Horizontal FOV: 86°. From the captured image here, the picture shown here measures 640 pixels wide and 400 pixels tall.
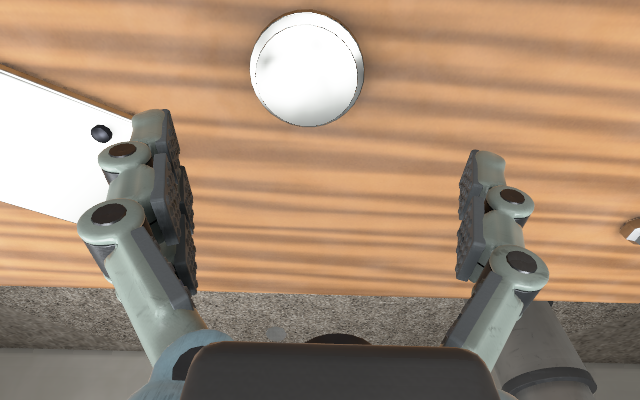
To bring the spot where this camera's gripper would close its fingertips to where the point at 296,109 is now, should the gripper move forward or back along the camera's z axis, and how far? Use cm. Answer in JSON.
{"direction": "forward", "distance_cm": 6.2}

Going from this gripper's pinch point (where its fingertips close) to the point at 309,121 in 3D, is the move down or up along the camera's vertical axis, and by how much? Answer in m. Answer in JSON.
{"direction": "up", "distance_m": 0.033}

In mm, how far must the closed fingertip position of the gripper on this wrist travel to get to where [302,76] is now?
74

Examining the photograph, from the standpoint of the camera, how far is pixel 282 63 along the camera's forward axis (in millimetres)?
190

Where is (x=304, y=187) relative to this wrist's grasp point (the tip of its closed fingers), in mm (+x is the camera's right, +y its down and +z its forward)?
(-14, 6, 118)

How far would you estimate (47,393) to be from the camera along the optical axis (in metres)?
1.846

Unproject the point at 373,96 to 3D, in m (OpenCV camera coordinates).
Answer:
(0.034, -0.065, 0.215)

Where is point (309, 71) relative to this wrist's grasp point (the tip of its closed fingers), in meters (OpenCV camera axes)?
(-0.008, -0.056, 0.047)

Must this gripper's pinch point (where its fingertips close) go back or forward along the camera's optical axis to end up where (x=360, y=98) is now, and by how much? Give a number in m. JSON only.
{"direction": "forward", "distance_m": 0.071}

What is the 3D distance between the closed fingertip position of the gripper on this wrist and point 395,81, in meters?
0.096

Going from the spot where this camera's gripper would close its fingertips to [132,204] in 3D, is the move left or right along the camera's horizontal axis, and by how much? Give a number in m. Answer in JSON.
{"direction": "left", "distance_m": 0.050}

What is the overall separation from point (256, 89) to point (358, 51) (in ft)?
0.210

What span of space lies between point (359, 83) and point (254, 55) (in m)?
0.063

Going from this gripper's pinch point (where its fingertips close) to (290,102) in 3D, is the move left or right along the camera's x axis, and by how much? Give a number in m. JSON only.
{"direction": "left", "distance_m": 0.020}

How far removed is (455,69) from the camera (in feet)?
0.668

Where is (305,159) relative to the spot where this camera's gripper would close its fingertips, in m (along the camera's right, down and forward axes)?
(-0.012, -0.013, 0.101)

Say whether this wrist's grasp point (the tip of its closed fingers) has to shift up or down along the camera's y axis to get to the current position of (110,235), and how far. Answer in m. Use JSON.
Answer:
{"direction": "down", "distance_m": 0.024}

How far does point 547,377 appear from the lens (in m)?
0.537

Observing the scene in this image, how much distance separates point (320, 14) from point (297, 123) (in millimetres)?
62

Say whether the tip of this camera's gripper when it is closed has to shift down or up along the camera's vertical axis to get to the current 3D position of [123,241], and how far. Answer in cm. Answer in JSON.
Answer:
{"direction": "down", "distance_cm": 2.6}
